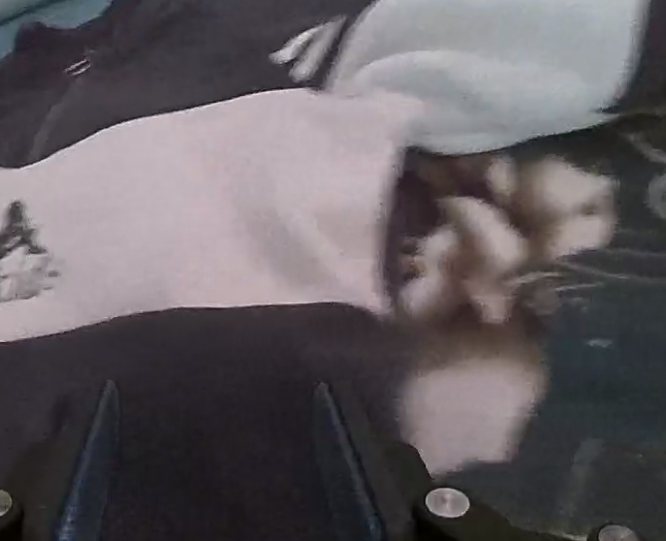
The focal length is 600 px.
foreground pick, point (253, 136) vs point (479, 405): Point (479, 405).
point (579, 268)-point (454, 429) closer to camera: Point (454, 429).
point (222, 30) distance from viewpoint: 31 cm.
